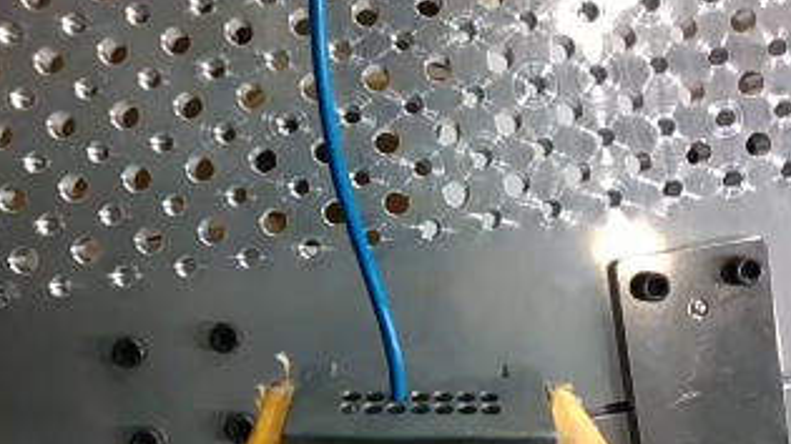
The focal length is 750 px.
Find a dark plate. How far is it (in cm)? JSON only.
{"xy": [701, 377], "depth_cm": 25.2}
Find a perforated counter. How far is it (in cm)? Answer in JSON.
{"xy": [61, 141], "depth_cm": 23.9}
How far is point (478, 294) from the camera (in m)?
0.250
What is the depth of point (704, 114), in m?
0.248
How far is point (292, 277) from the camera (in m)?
0.247
